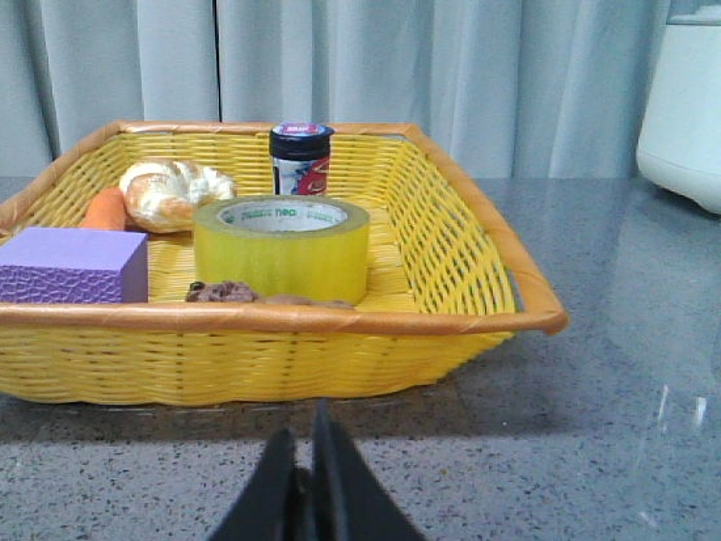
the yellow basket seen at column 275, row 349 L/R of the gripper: left
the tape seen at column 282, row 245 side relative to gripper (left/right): left
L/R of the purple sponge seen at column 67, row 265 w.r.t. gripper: left
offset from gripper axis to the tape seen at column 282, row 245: 1.3 centimetres to the left, 2.7 centimetres down
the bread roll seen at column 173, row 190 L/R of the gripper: left
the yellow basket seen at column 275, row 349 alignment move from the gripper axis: 1.3 centimetres to the left, 4.0 centimetres down
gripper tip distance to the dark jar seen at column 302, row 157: 39.5 centimetres
